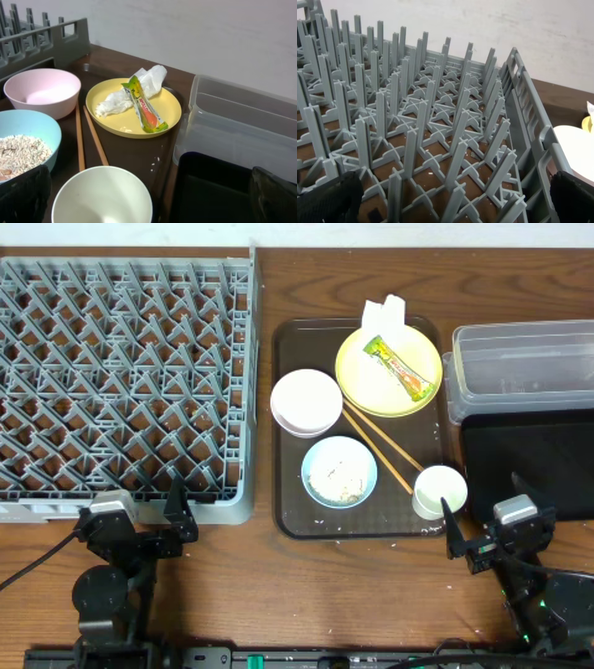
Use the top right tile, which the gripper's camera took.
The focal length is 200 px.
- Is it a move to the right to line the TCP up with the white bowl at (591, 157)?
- yes
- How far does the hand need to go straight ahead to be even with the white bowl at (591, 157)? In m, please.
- 0.20 meters
